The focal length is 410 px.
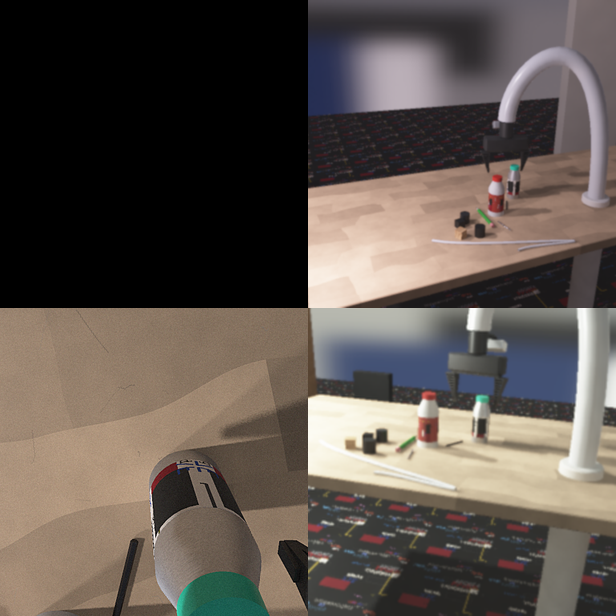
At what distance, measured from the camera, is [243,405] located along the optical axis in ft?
0.734

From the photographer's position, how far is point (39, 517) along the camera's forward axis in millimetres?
243

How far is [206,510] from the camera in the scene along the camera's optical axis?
6.50 inches

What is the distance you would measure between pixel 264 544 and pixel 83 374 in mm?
150

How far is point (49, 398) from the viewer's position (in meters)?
0.218

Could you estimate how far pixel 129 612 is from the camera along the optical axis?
0.893 feet

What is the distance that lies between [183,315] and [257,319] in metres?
0.037

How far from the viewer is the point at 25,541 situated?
249 mm

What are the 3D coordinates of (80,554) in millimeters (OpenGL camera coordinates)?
(-45, -57, -254)

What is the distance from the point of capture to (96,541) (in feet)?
0.823

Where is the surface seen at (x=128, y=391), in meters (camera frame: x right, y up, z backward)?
(-0.013, 0.037, -0.218)

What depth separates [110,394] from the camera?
0.218 m

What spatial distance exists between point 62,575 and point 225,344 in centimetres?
16.9

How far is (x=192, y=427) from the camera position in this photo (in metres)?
0.227

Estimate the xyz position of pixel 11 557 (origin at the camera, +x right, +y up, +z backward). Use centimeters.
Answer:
(-8.8, -5.9, -25.3)
